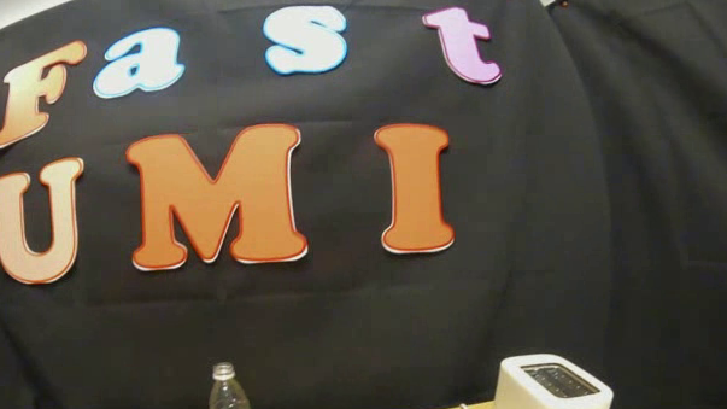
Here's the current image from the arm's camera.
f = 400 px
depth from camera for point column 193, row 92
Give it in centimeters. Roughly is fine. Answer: about 74 cm
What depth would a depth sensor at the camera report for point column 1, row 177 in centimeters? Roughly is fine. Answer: about 63 cm
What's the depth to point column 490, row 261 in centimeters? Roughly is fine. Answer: about 81 cm
